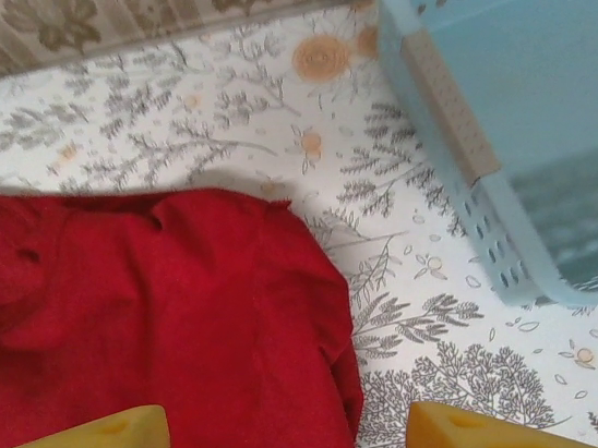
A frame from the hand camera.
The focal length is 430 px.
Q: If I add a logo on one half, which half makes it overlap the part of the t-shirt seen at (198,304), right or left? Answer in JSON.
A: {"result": "left"}
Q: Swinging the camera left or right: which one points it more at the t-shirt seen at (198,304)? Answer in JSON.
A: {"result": "left"}
